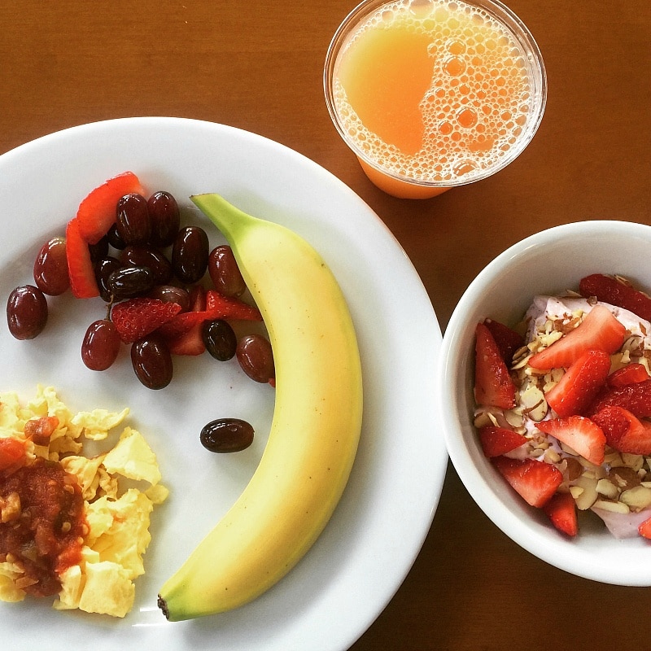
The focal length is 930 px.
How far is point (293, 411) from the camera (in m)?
0.385
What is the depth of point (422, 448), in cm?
39.4
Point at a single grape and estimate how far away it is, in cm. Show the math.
Pixel: (52, 268)
Edges: (50, 295), (54, 238)
Size in the image = sqrt((54 - 50)**2 + (295 - 238)**2) = 57 px
True size ~ 2.5 cm
Distance from the camera = focal length * true size / size in the image = 930 * 2.5 / 57 = 40.8 cm
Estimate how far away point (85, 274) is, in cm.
40.2
